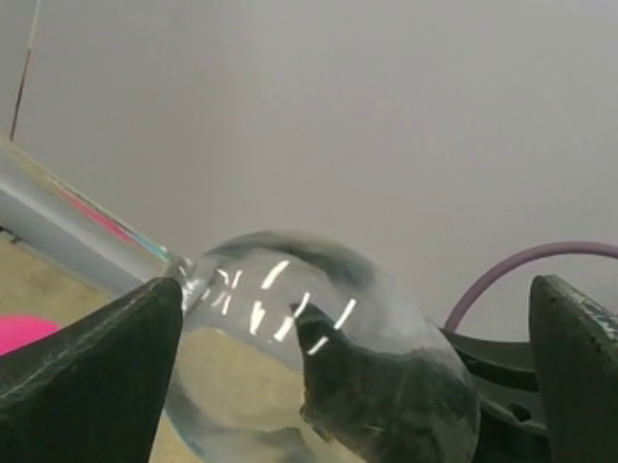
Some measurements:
The point at <234, 81> or the point at <313, 356>: which one is nearer the camera?
the point at <313, 356>

distance the point at <179, 216> and the point at <276, 121>
Report lengths in centimetres.
20.7 cm

How far from the camera would you say the point at <276, 121> is in centimetres?
83.7 cm

Answer this for the image: the point at <179, 216> closer to the camera than the point at <71, 376>?
no

